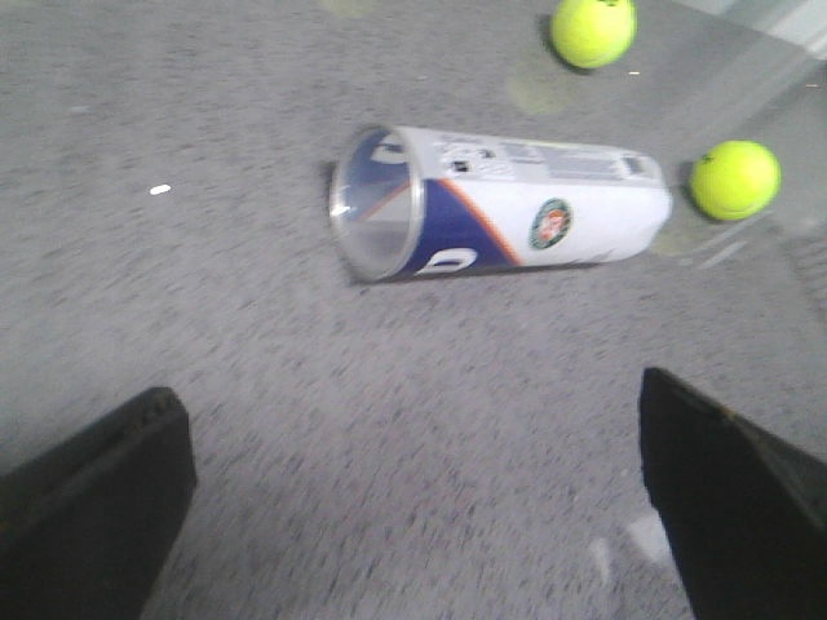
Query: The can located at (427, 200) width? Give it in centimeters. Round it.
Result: 7 centimeters.
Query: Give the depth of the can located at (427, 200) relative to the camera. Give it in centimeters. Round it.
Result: 29 centimeters.
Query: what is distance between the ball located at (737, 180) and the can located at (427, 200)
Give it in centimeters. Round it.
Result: 35 centimeters.
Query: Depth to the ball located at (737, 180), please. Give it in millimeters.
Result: 523 millimeters.
